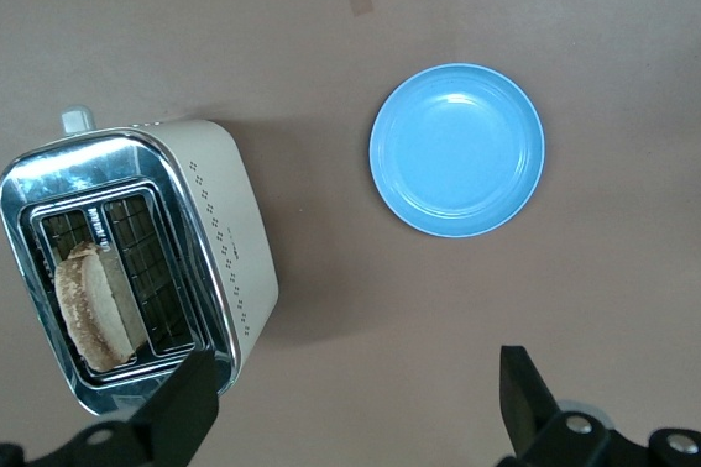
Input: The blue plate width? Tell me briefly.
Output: That'd be about 0.199 metres.
